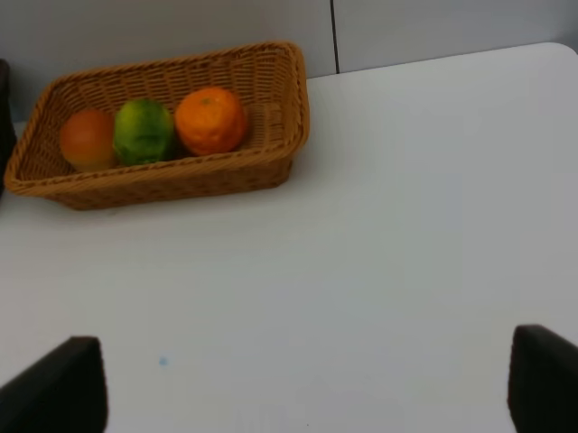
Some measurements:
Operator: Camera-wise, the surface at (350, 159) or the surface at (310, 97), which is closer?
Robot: the surface at (350, 159)
